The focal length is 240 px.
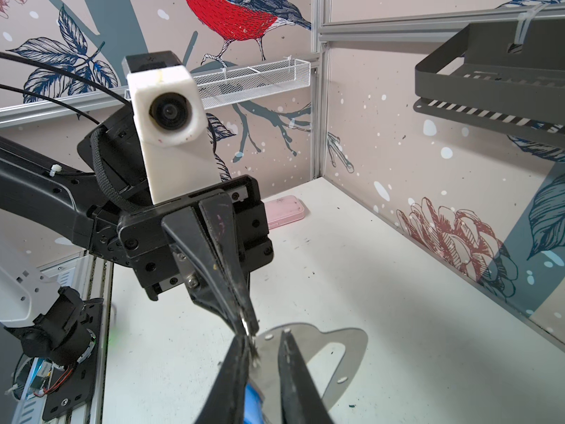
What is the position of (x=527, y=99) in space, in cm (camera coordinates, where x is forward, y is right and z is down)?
(27.2, 25.5, -11.1)

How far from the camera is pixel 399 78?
0.558 m

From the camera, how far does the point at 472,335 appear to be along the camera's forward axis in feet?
1.476

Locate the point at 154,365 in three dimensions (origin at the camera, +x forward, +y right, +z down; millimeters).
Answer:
(422, -238, 264)

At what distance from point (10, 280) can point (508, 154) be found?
79.8cm

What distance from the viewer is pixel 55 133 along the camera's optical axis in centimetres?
50.3

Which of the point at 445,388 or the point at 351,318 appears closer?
the point at 445,388

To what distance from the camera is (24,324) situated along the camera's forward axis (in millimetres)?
321

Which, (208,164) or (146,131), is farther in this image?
(208,164)

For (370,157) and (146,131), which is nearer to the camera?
(146,131)

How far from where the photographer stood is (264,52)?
64.5 cm

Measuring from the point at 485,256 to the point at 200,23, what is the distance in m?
0.791

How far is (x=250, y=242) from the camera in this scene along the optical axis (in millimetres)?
192

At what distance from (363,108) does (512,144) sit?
1.085 feet

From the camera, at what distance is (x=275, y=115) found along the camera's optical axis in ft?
2.468

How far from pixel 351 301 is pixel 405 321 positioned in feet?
0.318

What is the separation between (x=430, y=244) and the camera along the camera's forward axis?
2.052 feet
